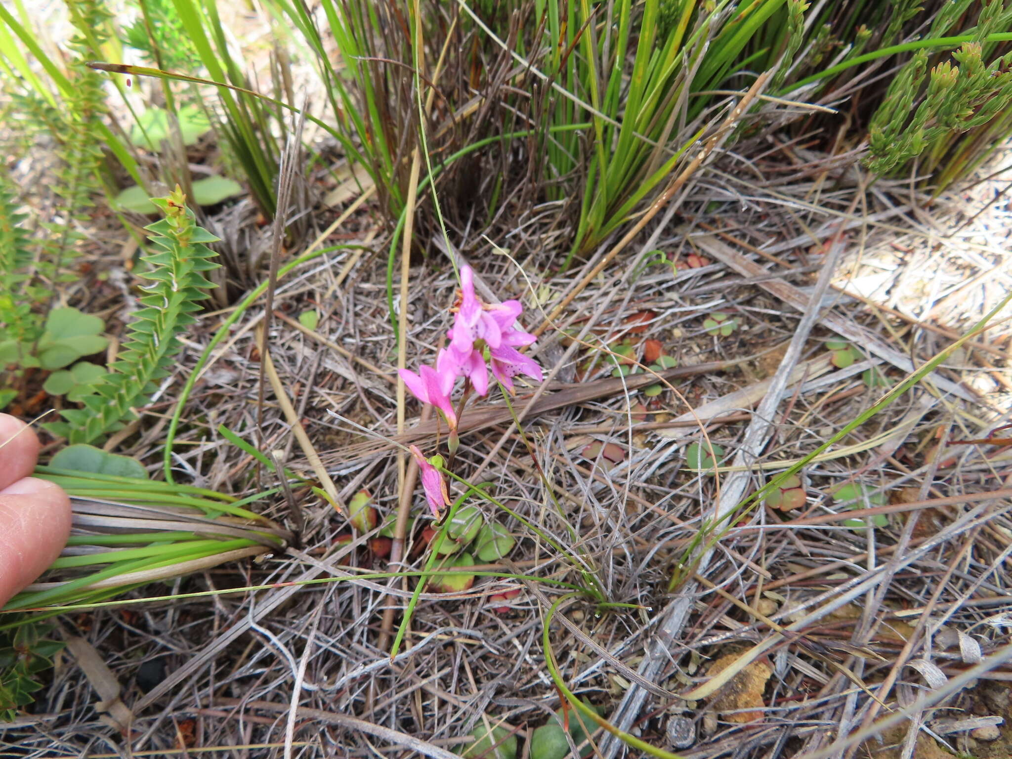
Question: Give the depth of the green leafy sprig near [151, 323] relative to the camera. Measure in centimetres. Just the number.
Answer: 16

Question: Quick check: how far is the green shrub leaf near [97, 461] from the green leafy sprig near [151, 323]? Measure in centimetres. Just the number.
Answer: 4

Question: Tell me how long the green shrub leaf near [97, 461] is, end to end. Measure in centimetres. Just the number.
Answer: 2

